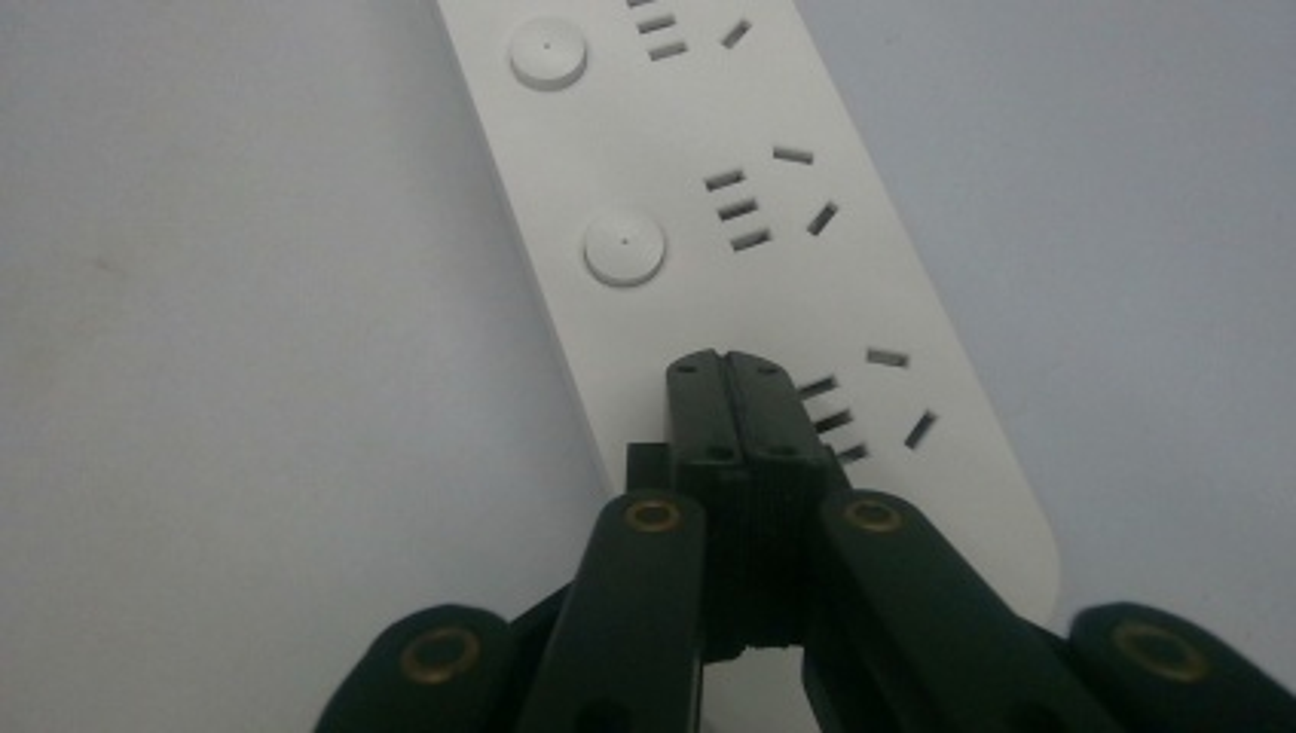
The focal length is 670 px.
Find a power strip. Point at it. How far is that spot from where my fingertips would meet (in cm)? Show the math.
Where the fingertips would meet: at (698, 417), depth ≈ 11.2 cm
Power strip: at (716, 239), depth ≈ 11.7 cm
Forward = object depth - fingertip depth = 11.7 - 11.2 = 0.5 cm
Right of the fingertips ≈ 0.4 cm
Down from the fingertips ≈ -3.1 cm
Distance = sqrt(forward^2 + right^2 + down^2) = sqrt(0.5^2 + 0.4^2 + (-3.1)^2) = 3.2 cm
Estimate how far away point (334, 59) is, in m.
0.156
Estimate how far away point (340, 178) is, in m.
0.150
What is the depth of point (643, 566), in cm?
6.4
